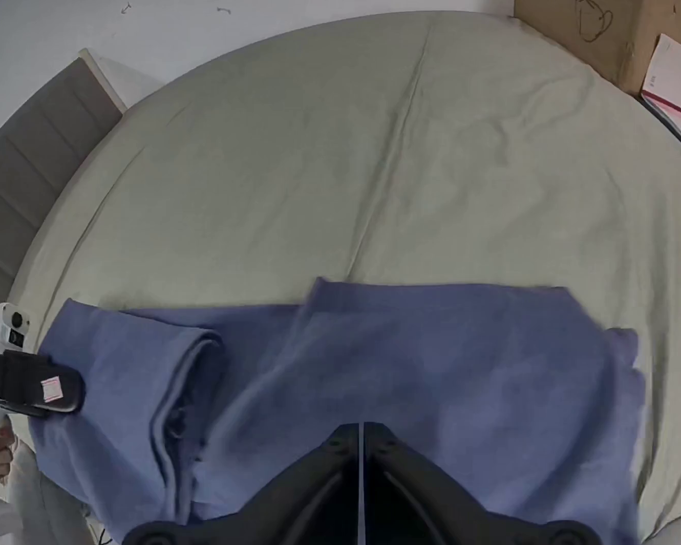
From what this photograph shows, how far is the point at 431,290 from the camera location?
0.575 feet

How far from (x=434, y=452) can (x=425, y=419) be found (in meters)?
0.020

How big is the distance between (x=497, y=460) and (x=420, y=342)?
0.276 feet

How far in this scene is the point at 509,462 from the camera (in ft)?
0.390

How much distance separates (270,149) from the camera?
0.303 m

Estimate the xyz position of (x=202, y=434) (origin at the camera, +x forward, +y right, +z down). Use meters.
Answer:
(0.162, -0.096, 0.106)

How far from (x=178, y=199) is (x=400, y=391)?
311mm

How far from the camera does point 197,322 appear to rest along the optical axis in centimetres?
20.1

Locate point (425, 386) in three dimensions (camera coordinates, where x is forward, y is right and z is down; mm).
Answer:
(154, 49, 65)

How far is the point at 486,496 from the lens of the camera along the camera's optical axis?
111mm

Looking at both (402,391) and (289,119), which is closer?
(402,391)

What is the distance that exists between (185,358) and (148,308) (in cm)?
8.4

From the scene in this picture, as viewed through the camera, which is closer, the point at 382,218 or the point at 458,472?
the point at 458,472

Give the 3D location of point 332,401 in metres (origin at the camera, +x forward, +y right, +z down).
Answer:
(0.157, -0.006, 0.075)

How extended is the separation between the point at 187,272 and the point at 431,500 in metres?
0.247

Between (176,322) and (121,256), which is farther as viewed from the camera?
(121,256)

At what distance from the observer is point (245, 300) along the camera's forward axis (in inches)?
8.00

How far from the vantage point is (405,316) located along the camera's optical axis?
175mm

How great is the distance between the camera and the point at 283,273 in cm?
20.7

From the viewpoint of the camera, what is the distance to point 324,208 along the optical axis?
23.1 cm

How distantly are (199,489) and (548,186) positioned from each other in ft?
1.134

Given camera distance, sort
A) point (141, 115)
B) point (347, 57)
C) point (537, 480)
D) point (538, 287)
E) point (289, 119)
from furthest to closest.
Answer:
point (141, 115) → point (347, 57) → point (289, 119) → point (538, 287) → point (537, 480)

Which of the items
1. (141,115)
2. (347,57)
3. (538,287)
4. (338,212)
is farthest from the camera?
(141,115)
